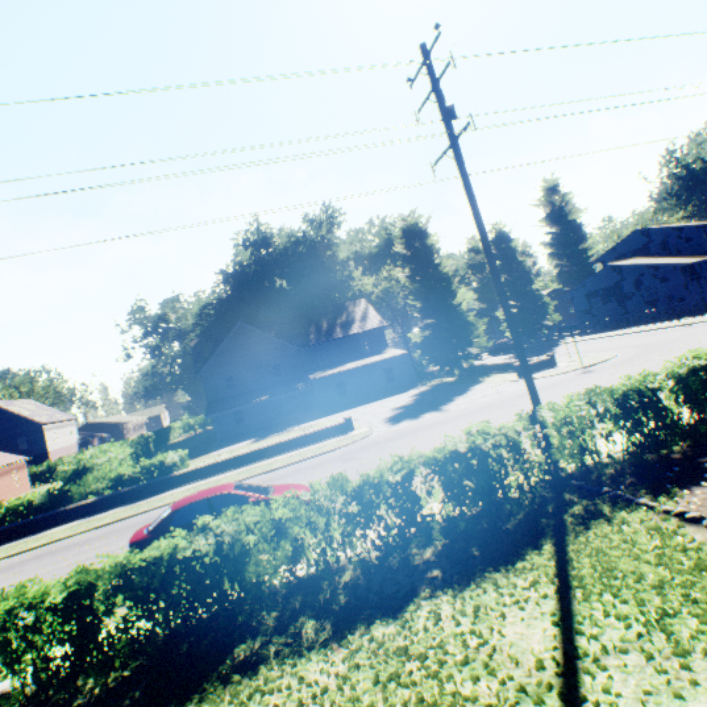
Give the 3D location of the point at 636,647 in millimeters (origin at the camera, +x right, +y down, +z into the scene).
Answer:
(3145, 3275, 5112)

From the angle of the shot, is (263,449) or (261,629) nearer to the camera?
(261,629)

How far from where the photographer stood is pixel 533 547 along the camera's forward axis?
25.3 ft

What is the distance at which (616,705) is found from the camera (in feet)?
14.8

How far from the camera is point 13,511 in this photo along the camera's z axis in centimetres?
2079

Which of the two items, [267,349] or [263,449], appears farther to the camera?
[267,349]

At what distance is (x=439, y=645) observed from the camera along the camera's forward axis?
19.5ft

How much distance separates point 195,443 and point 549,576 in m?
45.5

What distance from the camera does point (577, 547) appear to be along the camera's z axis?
7.37m

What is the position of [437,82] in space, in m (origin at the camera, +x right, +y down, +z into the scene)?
(2.25, -7.38, 11.23)

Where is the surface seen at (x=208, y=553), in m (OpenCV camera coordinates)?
(-2.61, 3.55, 7.55)

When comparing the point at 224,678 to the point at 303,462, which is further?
the point at 303,462

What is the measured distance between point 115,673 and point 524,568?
7.04 m

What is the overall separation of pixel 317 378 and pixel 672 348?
26.3 m

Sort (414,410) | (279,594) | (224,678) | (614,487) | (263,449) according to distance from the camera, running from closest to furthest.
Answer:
(224,678) → (279,594) → (614,487) → (263,449) → (414,410)

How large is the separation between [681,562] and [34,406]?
70473 millimetres

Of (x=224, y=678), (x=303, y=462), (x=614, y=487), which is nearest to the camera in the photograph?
(x=224, y=678)

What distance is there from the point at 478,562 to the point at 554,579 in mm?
1345

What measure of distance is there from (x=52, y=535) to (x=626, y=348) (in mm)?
34273

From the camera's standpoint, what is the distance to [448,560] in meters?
8.10

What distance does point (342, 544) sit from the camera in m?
8.40

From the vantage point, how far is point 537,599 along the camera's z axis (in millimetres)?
6292

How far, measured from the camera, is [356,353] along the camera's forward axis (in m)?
46.4
